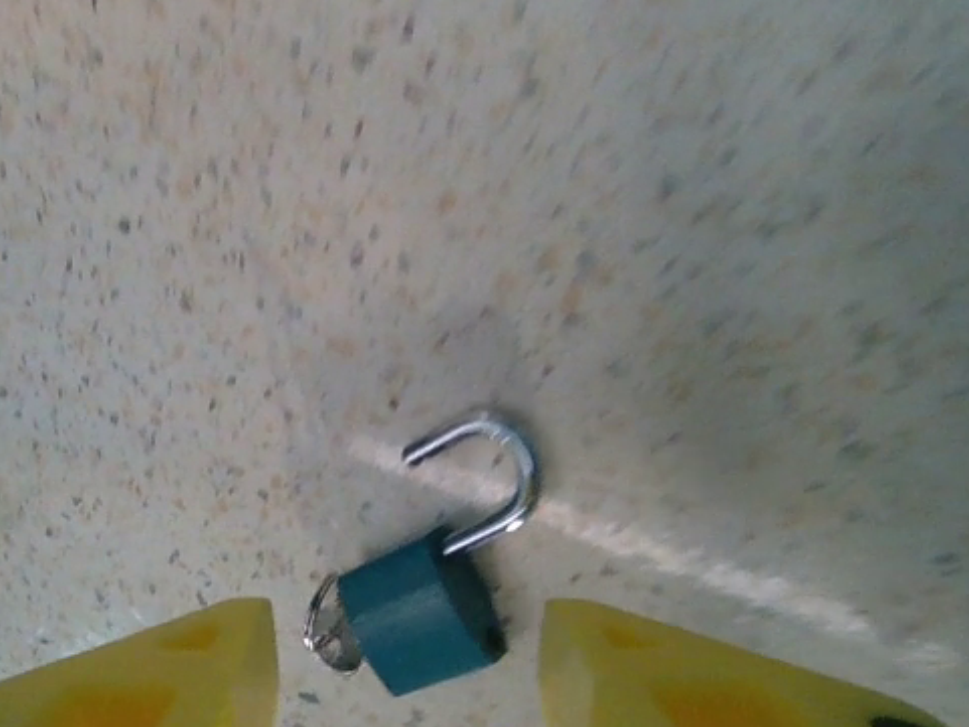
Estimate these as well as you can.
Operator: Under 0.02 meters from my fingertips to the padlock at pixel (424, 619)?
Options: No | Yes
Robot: No
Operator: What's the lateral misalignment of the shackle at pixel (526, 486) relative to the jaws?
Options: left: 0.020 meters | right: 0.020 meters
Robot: right: 0.020 meters
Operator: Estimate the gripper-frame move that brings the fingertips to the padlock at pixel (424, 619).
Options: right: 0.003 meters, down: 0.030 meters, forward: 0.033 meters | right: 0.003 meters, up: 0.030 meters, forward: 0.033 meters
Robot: right: 0.003 meters, down: 0.030 meters, forward: 0.033 meters
